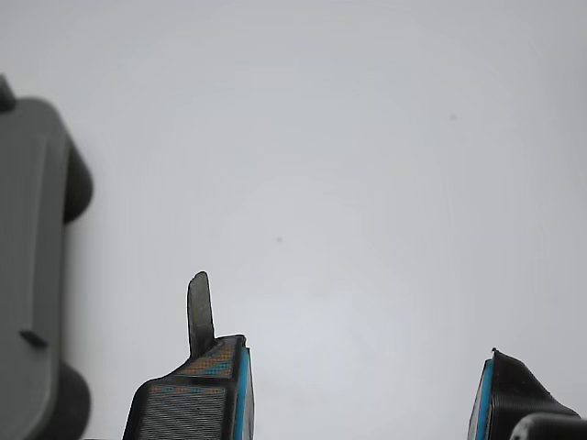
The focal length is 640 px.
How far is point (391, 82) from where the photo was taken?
1.174ft

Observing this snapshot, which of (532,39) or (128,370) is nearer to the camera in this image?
(128,370)

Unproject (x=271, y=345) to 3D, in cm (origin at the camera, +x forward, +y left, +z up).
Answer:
(29.2, 1.5, -5.1)

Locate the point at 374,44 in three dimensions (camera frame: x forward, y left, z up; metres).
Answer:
(0.371, -0.043, 0.117)

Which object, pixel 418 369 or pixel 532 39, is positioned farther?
pixel 532 39

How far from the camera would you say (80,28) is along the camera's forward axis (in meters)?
0.385

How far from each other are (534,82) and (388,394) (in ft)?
0.697

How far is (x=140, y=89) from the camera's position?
359 millimetres

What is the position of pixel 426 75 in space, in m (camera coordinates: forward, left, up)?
(0.360, -0.072, 0.094)

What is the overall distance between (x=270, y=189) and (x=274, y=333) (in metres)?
0.077

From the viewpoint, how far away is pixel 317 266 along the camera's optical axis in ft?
1.013

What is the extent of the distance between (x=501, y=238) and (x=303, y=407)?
0.434 ft

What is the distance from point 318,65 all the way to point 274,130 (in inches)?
2.11

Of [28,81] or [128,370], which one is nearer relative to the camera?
[128,370]

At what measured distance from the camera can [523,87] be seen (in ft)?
1.171

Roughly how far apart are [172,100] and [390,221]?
0.471 feet

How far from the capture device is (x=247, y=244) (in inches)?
12.37

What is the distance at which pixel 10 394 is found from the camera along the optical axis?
220 mm

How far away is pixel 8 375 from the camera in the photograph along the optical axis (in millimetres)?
223

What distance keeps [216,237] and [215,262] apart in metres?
0.014

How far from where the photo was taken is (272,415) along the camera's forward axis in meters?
0.277
